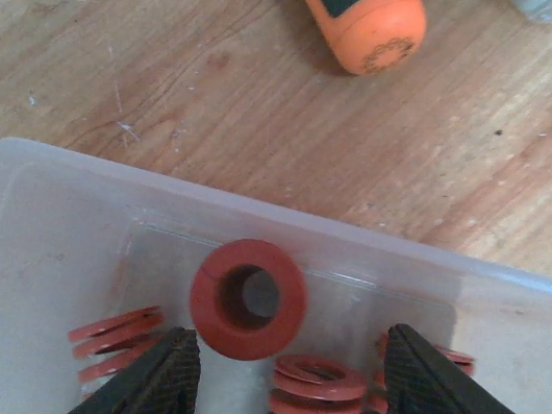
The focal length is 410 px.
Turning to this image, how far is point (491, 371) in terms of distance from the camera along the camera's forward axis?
142 millimetres

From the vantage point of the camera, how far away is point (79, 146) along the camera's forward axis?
0.551 feet

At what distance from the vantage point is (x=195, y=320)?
3.99 inches

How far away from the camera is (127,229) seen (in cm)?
15.2

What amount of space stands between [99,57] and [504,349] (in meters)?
0.20

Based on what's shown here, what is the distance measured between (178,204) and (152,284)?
0.06 metres

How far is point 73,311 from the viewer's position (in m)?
0.13

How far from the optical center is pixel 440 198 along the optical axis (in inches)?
6.04

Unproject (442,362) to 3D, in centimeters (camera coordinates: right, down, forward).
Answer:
(3.0, 2.8, 7.1)

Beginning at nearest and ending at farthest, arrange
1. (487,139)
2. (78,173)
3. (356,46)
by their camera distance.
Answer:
(78,173), (356,46), (487,139)

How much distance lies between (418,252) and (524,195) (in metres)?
0.10

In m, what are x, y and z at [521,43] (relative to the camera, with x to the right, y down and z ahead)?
(0.100, -0.067, 0.160)

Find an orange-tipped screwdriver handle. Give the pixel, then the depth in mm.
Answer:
(361, 6), 130 mm

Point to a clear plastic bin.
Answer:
(53,220)

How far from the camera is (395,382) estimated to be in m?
0.09

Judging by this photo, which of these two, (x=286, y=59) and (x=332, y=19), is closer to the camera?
(x=332, y=19)

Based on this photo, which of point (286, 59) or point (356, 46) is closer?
point (356, 46)

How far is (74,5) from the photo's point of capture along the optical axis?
0.18 m

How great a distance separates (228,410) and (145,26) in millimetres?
158
